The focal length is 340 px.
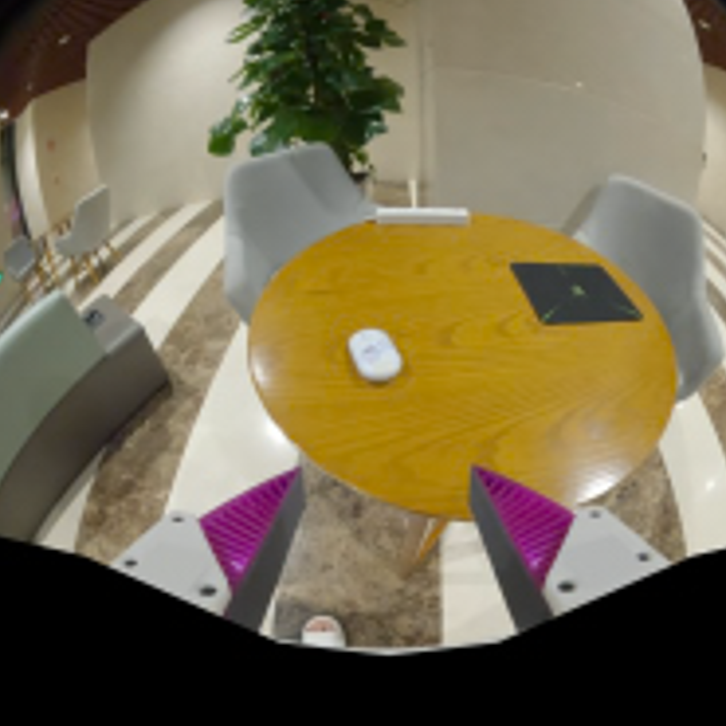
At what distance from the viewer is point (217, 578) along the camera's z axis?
2.85 inches

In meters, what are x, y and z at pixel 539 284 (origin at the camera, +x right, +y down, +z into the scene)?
(0.340, -0.150, 0.590)

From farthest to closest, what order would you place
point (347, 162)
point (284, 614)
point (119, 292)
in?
point (119, 292), point (347, 162), point (284, 614)

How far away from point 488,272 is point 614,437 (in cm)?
40.1

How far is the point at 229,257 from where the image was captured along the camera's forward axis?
1.065m

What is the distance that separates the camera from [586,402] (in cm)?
39.7

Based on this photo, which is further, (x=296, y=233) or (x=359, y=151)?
(x=359, y=151)

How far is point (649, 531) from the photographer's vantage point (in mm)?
825

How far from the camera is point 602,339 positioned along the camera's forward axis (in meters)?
0.472

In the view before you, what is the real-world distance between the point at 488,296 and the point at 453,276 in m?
0.088

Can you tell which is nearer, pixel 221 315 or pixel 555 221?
pixel 555 221

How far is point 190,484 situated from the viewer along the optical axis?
3.934ft

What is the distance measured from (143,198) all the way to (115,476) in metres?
4.262

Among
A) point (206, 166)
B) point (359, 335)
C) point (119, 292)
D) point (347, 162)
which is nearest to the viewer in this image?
point (359, 335)

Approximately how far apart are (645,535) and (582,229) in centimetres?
122.2

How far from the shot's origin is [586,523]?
0.086 meters

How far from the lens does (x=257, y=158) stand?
45.11 inches

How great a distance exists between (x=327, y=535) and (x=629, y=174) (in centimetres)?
184.7

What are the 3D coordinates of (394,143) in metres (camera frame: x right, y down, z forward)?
(0.302, -2.381, 3.176)

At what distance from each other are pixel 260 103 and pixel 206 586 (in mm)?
1957

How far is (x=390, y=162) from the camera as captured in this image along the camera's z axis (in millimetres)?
3350

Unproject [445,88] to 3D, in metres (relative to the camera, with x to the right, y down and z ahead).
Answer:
(0.262, -0.932, 0.861)

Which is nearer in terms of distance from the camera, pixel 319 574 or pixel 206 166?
pixel 319 574
